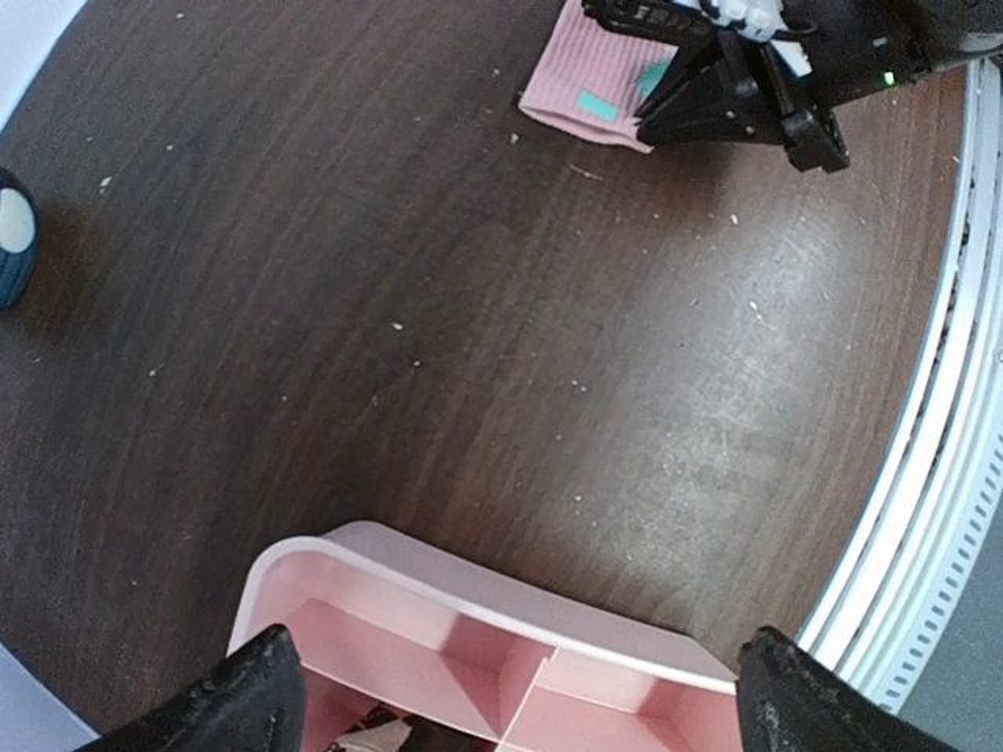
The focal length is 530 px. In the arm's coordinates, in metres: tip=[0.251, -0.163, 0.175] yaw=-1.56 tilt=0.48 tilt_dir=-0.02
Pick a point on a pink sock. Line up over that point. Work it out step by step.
Pink sock: pixel (583, 90)
Spot straight below the gripper: (516, 516)
Offset right in the image ≈ 0.038 m
Offset up in the image ≈ 0.233 m
Image right, in the arm's axes = (cos(yaw), sin(yaw)) = (cos(-1.56), sin(-1.56)) = (0.011, -1.000)
Image up, in the arm's axes = (-sin(yaw), cos(yaw)) = (1.000, 0.011)
Move = offset right × image right + offset up × image up = 0.038 × (0.011, -1.000) + 0.233 × (1.000, 0.011) = (0.233, -0.035) m
Target = tip + move = (0.251, -0.163) + (0.233, -0.035) = (0.484, -0.198) m
Distance to move = √(0.233² + (-0.035)²) = 0.236 m
Already lined up (within 0.02 m)? 0.236 ≥ 0.02, so no
